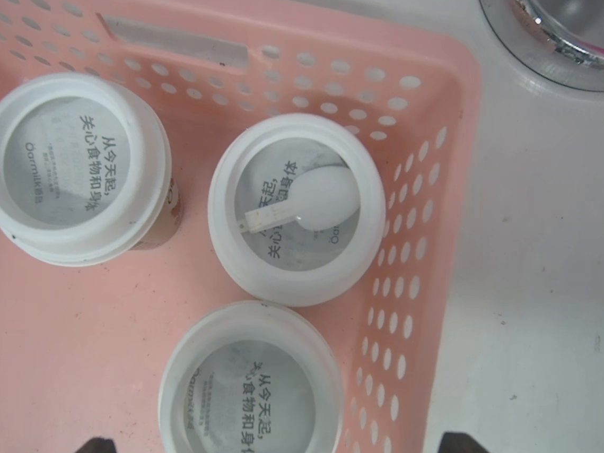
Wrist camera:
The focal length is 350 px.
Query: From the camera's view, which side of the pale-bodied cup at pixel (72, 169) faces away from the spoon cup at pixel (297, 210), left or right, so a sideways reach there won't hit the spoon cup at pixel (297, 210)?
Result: left
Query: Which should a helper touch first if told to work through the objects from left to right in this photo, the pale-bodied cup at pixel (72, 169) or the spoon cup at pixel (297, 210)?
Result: the pale-bodied cup
